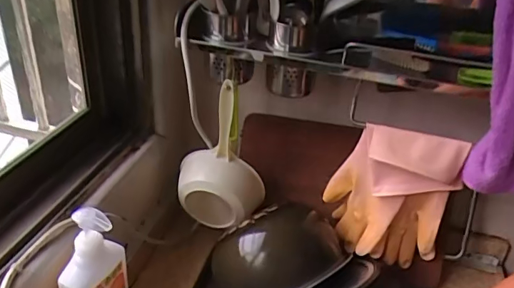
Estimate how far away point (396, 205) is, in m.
0.625
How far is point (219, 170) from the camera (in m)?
0.672
